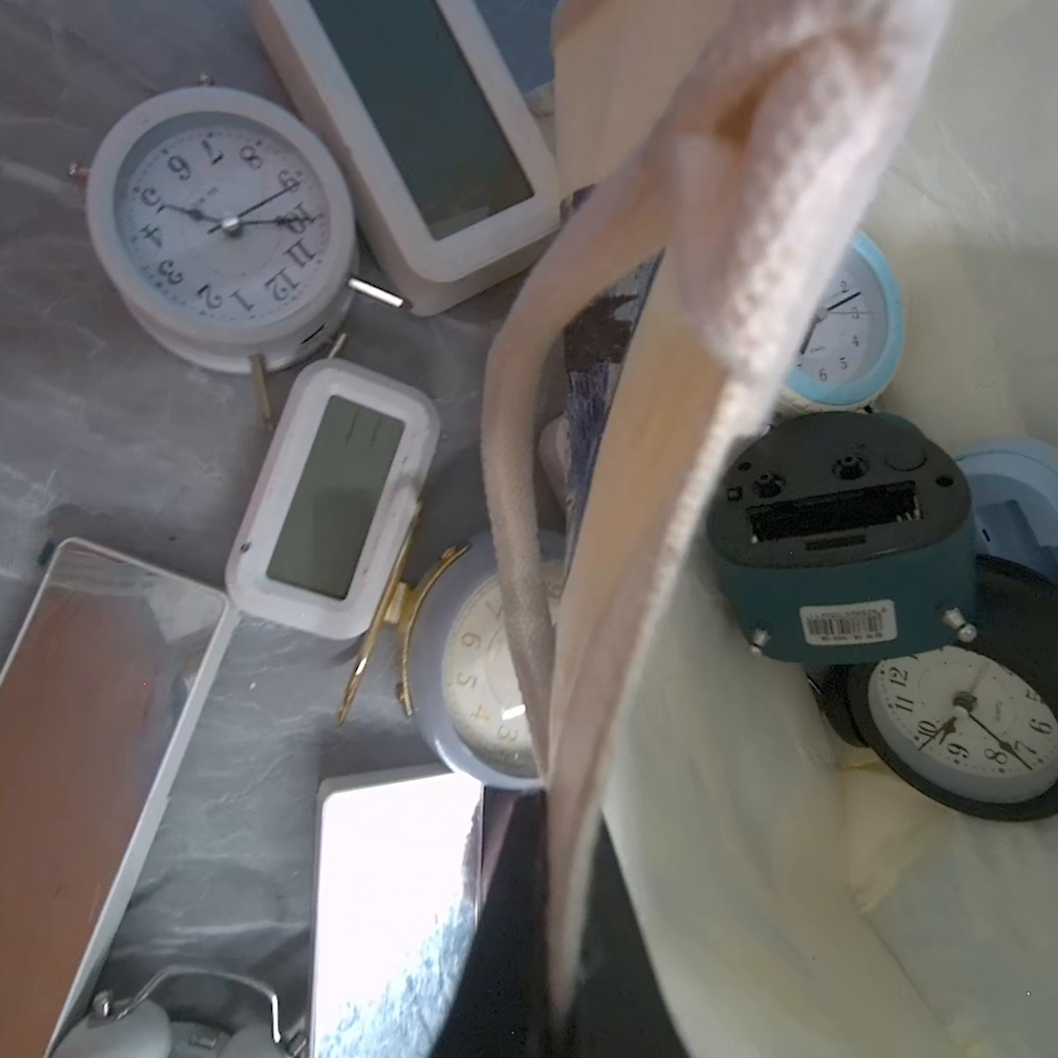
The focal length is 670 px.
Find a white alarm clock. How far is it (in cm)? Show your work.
Position in the image: (217, 193)
Endpoints: (120, 293), (335, 163)
Size in pixels = √((335 − 120)² + (293 − 163)²) = 251 px
Real size ≈ 8.0 cm
Depth = focal length × real size ÷ size in pixels = 670 × 8.0 ÷ 251 = 21.4 cm
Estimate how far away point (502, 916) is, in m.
0.07
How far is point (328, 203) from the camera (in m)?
0.23
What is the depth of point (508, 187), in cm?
25.3
